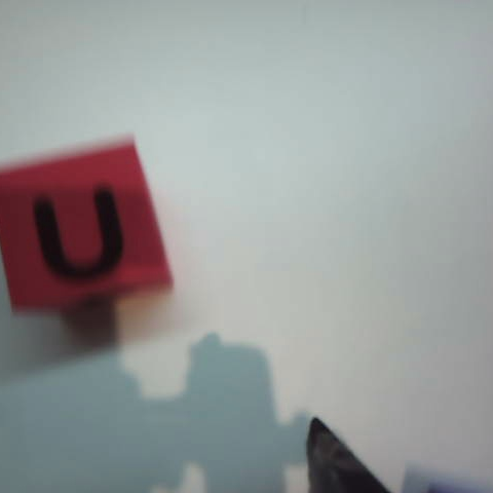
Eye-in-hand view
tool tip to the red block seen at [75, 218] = 77 mm
